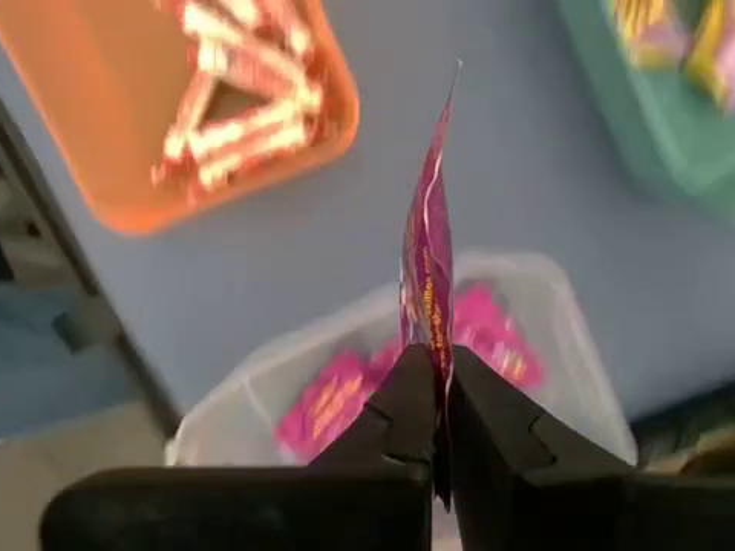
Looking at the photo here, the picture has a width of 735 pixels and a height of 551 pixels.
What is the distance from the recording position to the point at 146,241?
0.955 ft

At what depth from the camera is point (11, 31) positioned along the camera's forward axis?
21.1cm

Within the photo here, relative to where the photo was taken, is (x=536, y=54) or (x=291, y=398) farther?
(x=291, y=398)

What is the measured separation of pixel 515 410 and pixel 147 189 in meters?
0.244

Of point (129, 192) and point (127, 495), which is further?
point (129, 192)

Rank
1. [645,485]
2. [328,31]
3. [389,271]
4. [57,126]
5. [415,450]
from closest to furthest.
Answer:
[645,485] < [415,450] < [57,126] < [328,31] < [389,271]

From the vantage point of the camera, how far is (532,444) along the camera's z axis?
0.063 metres

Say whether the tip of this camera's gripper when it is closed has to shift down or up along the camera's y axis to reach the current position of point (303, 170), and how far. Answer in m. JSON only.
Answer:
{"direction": "up", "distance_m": 0.078}

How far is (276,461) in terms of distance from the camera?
12.39 inches

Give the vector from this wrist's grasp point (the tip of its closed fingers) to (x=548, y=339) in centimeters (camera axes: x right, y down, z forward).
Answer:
(9.6, 2.1, 19.5)

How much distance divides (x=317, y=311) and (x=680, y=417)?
0.238 meters

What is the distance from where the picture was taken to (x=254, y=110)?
25.7cm

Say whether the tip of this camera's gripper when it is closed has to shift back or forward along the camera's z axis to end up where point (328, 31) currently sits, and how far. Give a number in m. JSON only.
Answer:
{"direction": "forward", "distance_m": 0.131}

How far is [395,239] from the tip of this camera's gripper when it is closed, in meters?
0.186

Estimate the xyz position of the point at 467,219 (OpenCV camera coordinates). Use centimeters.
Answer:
(5.9, -3.3, 28.7)

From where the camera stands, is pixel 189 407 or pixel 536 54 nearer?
pixel 536 54

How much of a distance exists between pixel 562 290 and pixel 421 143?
0.123 meters

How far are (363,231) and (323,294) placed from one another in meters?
0.045

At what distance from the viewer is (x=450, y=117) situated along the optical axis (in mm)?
274

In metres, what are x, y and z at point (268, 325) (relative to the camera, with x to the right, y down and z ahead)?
(-0.059, 0.030, 0.302)

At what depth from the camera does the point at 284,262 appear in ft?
0.964

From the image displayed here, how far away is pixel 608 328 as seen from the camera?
30.1 centimetres

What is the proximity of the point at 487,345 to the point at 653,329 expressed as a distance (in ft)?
0.369

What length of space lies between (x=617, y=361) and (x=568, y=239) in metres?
0.089

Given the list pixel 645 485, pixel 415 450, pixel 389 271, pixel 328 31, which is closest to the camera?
pixel 645 485

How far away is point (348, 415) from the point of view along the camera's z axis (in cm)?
28.4

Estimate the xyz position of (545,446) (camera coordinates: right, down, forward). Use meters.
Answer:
(0.023, 0.022, 0.062)
